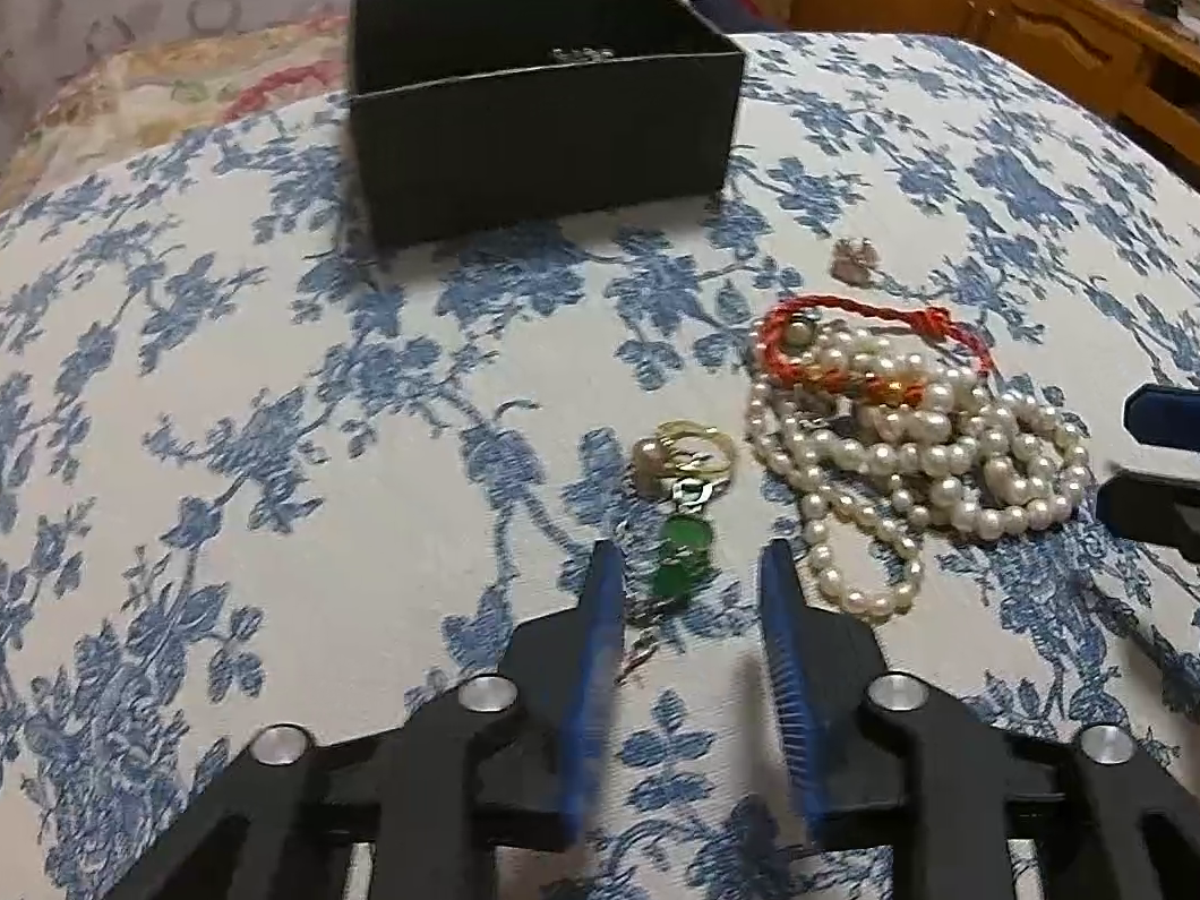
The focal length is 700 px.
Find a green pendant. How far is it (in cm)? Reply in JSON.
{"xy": [684, 555], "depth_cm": 14.7}
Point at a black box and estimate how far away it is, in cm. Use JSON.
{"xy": [482, 120], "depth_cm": 19.0}
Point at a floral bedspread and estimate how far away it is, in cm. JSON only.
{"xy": [194, 473], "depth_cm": 14.6}
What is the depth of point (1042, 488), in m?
0.17
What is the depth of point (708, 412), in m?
0.18
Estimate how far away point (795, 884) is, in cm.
10.5
